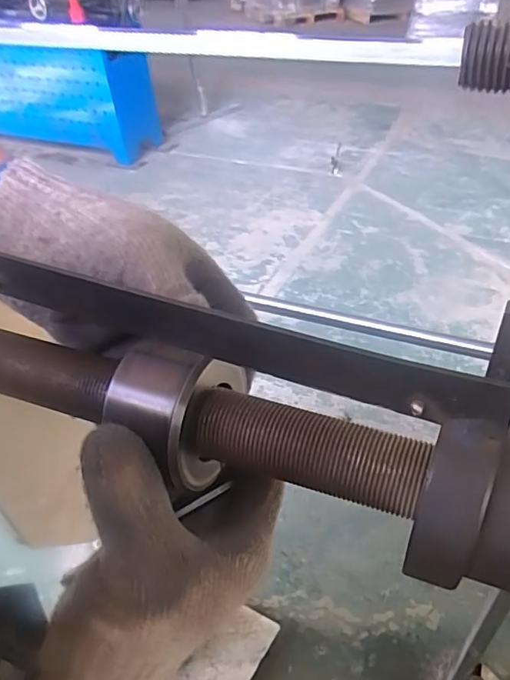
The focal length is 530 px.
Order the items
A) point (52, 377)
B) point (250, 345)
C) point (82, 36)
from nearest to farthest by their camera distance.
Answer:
1. point (250, 345)
2. point (52, 377)
3. point (82, 36)

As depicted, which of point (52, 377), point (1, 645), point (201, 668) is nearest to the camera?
point (52, 377)

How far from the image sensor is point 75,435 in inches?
20.10

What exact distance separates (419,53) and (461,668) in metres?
1.202

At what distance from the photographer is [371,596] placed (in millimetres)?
1340

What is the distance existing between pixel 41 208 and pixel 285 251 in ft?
8.902

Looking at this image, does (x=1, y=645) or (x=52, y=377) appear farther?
(x=1, y=645)

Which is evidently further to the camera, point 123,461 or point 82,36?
point 82,36

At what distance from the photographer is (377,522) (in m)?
1.576

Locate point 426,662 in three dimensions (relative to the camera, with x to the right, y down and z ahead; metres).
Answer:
(0.440, 0.832, 1.179)

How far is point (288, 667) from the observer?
4.039ft

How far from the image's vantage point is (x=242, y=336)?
0.191 metres

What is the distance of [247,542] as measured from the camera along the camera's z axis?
24.3 centimetres

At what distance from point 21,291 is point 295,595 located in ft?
4.493

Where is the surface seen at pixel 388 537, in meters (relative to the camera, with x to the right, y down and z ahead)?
(0.420, 0.632, 1.526)

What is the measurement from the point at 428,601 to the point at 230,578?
4.421ft

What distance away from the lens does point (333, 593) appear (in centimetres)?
136.0

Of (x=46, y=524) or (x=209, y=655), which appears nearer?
(x=46, y=524)

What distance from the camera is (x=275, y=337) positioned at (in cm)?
18.3

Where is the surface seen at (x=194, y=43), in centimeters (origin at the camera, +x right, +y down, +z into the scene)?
(-12.1, -61.2, 130.1)

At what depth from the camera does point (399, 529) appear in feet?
5.086

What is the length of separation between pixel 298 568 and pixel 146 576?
1.384 metres

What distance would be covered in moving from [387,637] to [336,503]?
1.566 feet
